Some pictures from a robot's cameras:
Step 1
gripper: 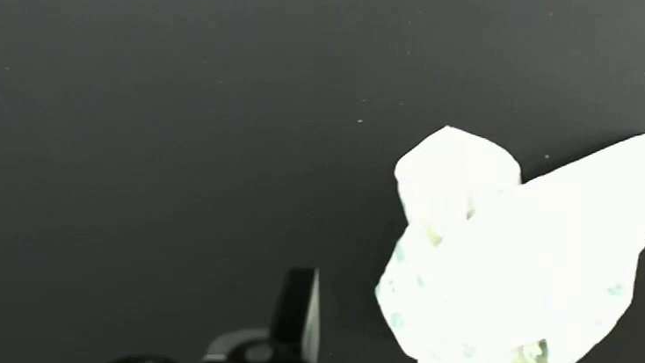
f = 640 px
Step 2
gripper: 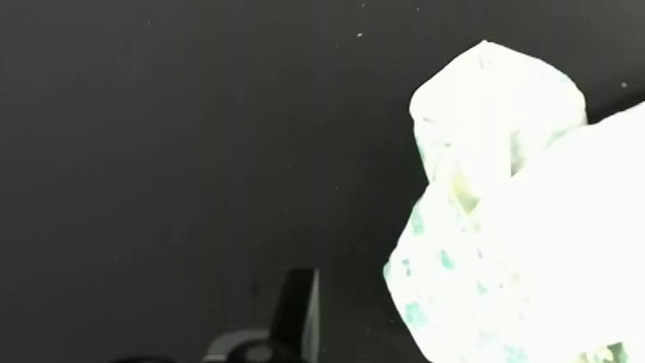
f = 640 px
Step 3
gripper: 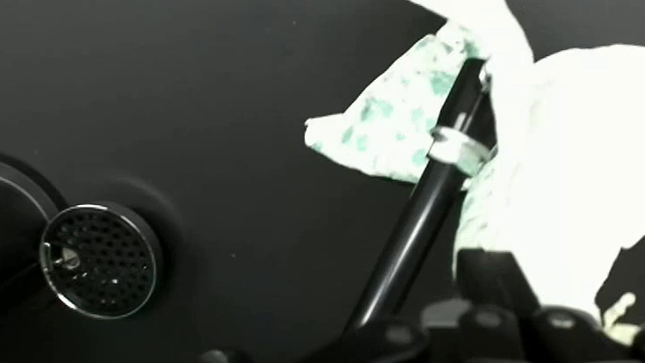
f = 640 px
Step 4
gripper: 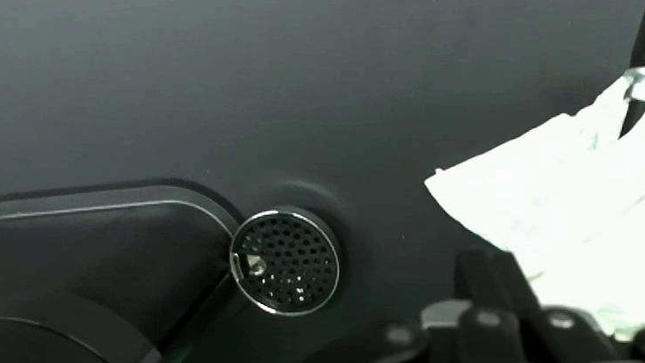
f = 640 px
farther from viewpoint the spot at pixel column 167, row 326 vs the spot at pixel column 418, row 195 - The spot at pixel column 418, row 195.
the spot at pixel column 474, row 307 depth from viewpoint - 13.0 centimeters.
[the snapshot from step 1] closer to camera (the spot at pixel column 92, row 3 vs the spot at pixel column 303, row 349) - The spot at pixel column 303, row 349.
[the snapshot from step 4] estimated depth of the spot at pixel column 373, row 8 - 46.4 centimeters.
